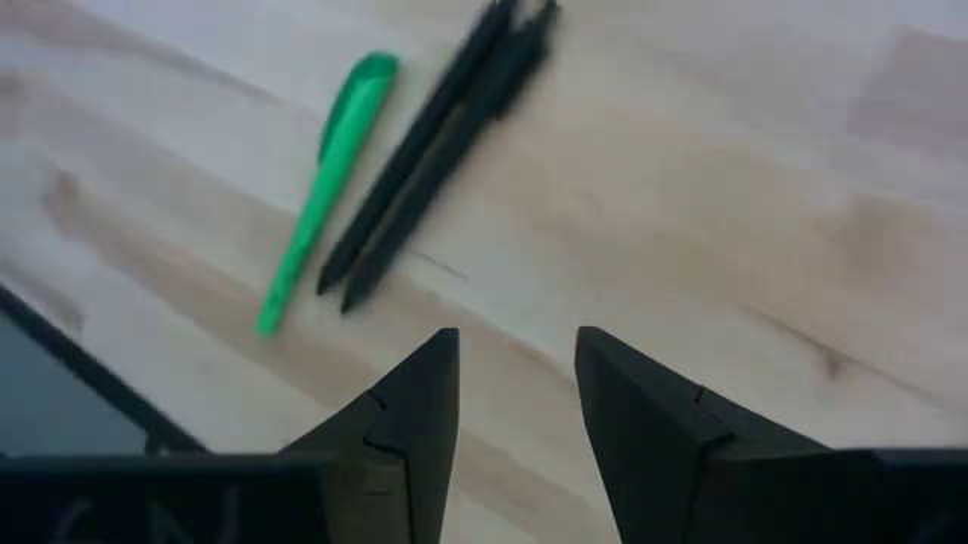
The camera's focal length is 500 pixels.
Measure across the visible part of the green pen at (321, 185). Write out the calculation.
Real size ~ 13.8 cm
Endpoints: (255, 329), (382, 52)
Apparent size = sqrt((382 - 255)**2 + (329 - 52)**2) = 305 px
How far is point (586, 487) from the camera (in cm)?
18.7
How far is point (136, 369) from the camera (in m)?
0.281
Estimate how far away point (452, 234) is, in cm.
19.6
